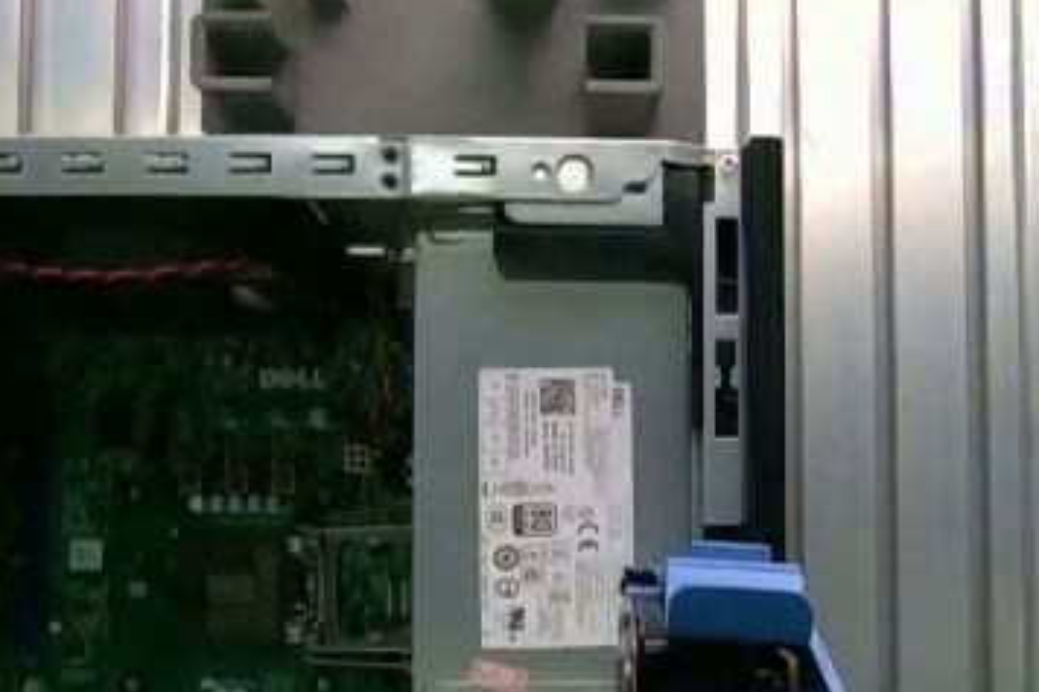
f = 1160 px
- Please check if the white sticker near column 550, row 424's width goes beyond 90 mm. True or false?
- False.
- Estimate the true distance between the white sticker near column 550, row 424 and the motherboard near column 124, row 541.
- 226 mm.
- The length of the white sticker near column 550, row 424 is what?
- 77 mm.
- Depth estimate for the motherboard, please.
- 453 mm.
